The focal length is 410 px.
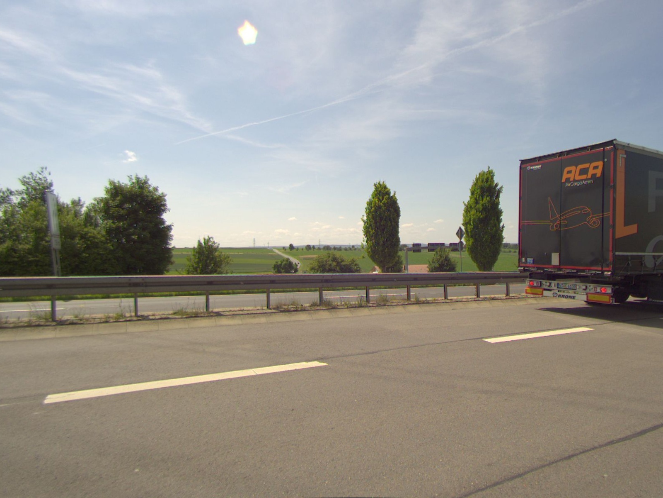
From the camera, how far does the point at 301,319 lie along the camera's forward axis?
8656 millimetres

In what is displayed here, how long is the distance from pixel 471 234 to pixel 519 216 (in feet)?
79.9

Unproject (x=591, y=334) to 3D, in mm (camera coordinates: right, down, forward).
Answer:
(4767, 1501, 7187)

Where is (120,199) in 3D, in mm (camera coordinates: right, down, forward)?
(-18368, -4153, 36939)

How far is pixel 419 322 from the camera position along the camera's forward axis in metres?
8.14

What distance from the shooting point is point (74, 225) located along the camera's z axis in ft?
107

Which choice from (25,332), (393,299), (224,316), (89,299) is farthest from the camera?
(89,299)

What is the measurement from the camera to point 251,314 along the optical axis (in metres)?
8.42

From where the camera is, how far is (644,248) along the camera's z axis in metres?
9.45

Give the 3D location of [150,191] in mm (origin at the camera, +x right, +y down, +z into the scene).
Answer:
(-16281, -4977, 37997)

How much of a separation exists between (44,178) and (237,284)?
37577 millimetres

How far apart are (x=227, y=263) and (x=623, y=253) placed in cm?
3737

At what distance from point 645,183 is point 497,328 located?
566 cm

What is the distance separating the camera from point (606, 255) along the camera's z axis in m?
8.92

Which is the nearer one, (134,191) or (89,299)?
(89,299)

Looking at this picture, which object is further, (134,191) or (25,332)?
(134,191)

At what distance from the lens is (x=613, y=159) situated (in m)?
8.86

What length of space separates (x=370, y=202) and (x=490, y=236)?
37.1 ft

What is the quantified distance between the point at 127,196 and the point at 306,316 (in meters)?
34.1

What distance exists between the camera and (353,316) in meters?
8.96

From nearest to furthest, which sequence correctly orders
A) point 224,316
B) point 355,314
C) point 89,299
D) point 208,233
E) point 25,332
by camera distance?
1. point 25,332
2. point 224,316
3. point 355,314
4. point 89,299
5. point 208,233

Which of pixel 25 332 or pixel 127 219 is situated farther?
pixel 127 219

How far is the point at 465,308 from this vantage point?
1018cm
